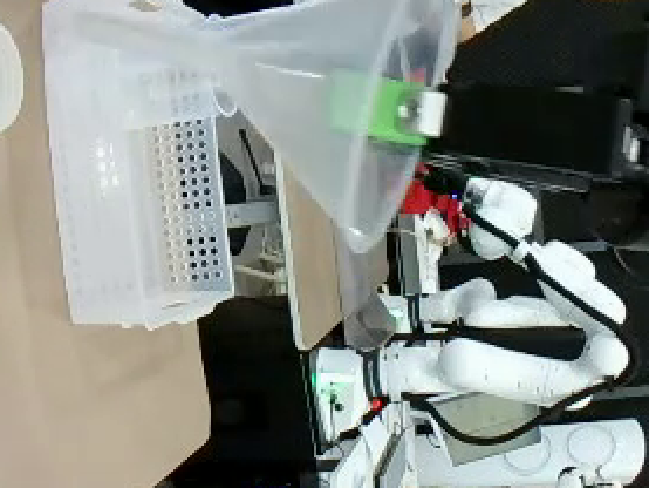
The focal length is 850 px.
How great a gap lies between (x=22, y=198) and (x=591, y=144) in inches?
18.76

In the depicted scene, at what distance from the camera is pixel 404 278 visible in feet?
12.588

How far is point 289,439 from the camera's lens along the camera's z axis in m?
1.901

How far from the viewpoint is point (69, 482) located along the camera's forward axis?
0.636m

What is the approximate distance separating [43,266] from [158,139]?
0.260m

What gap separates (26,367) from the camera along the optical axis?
0.604 metres

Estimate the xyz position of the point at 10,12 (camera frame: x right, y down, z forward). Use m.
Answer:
(-0.248, -0.178, 0.616)

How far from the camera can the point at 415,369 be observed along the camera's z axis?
1.830m

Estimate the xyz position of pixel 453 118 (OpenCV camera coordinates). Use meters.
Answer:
(0.044, -0.043, 0.287)

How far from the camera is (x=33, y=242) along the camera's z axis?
0.635 m

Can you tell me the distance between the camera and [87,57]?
650 mm

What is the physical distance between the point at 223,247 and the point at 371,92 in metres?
0.596

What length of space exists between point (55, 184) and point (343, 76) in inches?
17.53

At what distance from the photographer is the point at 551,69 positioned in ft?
14.451

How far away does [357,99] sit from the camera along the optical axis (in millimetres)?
281

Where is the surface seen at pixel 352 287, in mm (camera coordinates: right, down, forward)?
(74, 116, 2285)

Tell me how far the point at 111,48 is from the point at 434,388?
1351mm

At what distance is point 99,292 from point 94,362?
7.8cm
